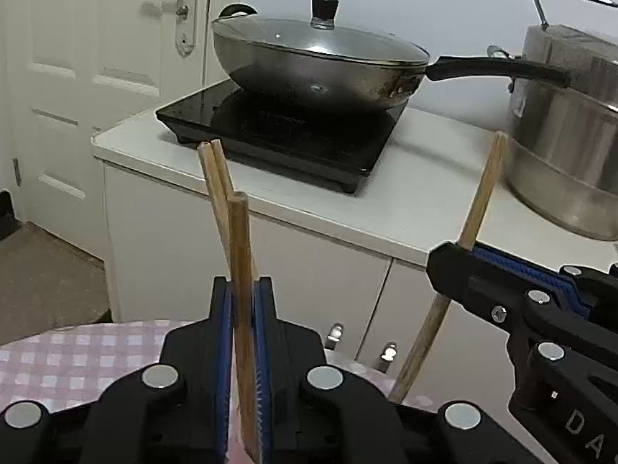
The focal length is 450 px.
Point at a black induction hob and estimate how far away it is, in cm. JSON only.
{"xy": [337, 150], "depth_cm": 49.9}
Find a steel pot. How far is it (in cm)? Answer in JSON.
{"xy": [320, 66], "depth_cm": 49.6}
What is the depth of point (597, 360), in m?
0.071
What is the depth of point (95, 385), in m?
0.315
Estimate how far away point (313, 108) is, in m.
0.551
